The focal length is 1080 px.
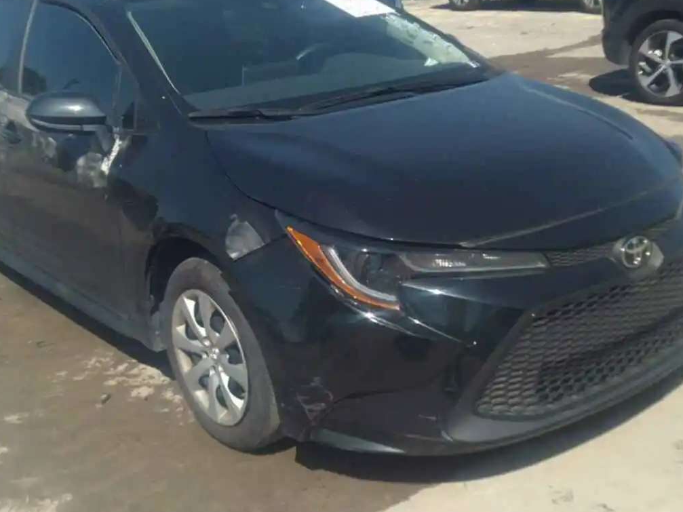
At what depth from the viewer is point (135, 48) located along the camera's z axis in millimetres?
4291

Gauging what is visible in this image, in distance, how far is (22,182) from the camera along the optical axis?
4.90 meters

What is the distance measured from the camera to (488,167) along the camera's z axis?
367 cm

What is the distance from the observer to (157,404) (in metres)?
4.39

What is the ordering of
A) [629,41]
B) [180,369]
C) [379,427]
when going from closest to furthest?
[379,427]
[180,369]
[629,41]

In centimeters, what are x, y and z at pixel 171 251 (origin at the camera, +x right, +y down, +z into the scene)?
(-63, -2, 398)

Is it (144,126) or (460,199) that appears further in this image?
(144,126)

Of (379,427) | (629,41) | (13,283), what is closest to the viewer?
(379,427)

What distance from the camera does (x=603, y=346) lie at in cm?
355

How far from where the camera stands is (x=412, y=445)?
3.41 metres

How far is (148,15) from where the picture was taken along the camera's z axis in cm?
447

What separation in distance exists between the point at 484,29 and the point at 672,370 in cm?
1247

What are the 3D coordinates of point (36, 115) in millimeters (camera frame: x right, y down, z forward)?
(-1194, -549, 4208)

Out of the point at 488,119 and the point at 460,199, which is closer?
the point at 460,199

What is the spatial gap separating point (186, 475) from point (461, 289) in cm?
125

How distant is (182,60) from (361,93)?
73 centimetres

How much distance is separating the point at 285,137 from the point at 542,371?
48.4 inches

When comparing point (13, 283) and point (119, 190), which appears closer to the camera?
point (119, 190)

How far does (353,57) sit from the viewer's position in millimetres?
4591

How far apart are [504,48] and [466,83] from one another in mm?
9234

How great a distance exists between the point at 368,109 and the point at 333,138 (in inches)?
14.6

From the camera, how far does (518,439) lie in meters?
3.45

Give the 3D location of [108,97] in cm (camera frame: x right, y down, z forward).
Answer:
(-93, -63, 431)
